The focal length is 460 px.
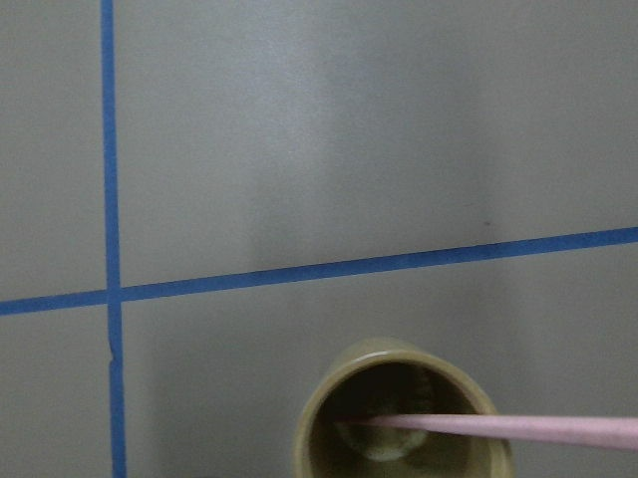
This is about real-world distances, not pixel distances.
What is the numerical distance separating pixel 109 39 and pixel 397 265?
0.907ft

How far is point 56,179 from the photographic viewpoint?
0.339m

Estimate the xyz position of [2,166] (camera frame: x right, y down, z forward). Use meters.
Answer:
(-0.238, -0.053, 0.344)

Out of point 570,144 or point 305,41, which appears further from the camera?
point 305,41

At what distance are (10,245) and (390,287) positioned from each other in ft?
0.905

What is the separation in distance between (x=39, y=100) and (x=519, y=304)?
0.378m

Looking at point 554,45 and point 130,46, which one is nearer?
point 554,45

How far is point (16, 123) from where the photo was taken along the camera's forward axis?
1.141 ft

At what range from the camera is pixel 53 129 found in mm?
345

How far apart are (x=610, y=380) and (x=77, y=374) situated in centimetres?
35.5

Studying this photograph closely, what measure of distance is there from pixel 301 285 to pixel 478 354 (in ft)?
0.411

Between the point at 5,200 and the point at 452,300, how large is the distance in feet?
1.082

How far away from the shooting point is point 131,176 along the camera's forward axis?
33.5 centimetres

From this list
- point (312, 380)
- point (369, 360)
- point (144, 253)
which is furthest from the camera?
point (144, 253)

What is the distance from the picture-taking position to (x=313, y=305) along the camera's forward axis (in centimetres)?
31.3

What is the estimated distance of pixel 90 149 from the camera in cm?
34.0

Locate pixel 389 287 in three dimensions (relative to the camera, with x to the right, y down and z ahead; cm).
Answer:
(4.7, 3.4, 31.1)

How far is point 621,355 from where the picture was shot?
294 millimetres

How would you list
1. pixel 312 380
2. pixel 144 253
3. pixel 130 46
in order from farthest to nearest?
pixel 130 46 > pixel 144 253 > pixel 312 380

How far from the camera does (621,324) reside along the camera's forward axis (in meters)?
0.297

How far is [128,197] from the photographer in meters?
0.333

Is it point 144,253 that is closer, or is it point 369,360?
point 369,360

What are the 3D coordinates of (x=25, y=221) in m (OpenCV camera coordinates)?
(-0.216, -0.012, 0.337)
